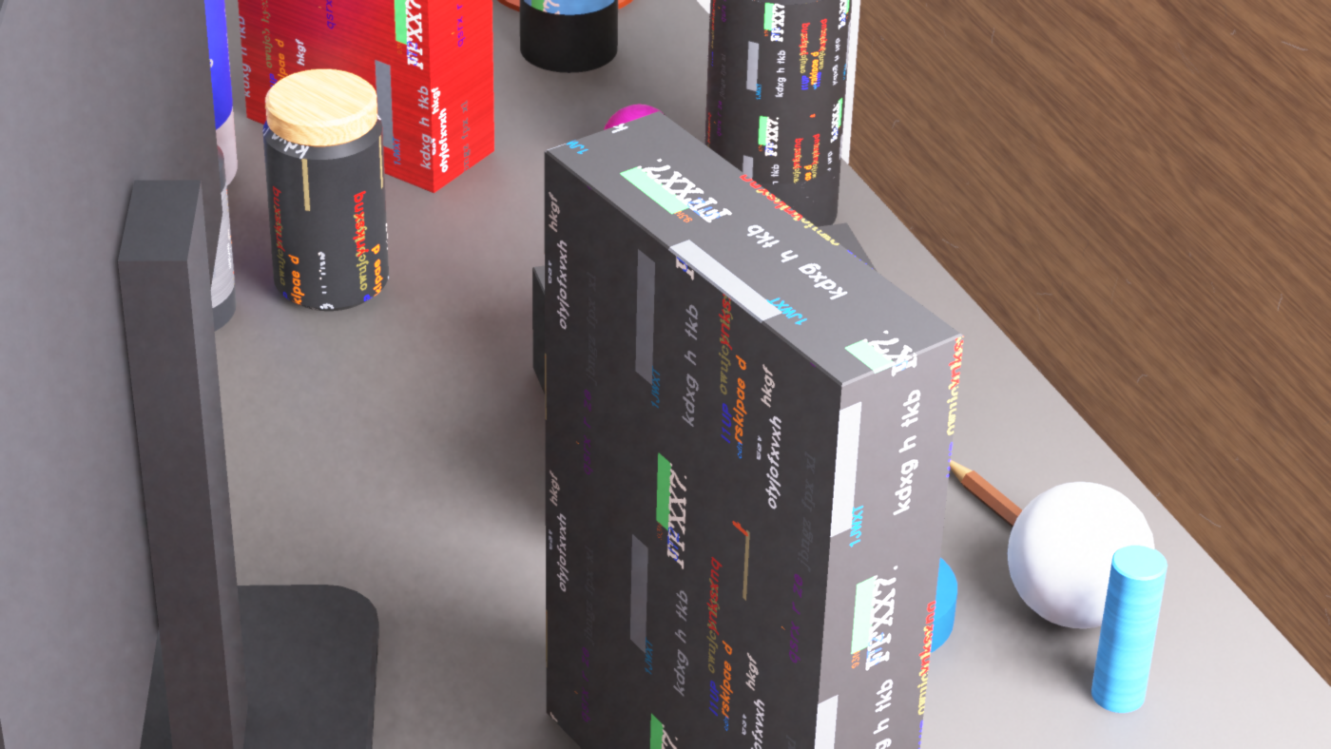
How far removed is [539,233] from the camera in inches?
60.51

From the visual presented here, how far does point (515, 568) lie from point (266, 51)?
427 mm

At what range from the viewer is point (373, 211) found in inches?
56.86

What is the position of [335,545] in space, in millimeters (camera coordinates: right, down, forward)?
(-157, 81, 1316)

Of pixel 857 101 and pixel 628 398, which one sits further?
pixel 857 101

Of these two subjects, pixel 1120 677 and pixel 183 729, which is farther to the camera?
pixel 1120 677

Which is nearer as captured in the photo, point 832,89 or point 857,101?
point 832,89

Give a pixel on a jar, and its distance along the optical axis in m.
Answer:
[326,189], 1.420 m

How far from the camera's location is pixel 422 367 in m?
1.433

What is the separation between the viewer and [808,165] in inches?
59.34

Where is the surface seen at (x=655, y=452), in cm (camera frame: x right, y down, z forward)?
(-0.4, 3.0, 106.1)

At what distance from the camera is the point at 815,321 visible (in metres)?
0.966

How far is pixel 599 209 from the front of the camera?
1.034 meters

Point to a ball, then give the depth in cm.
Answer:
(1071, 550), 123.8 cm

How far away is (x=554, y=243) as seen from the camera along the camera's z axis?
42.20 inches

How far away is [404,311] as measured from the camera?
1.473 metres

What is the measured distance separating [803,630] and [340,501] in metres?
0.391

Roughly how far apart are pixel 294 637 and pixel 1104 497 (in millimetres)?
370

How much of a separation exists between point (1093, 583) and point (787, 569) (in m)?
0.274
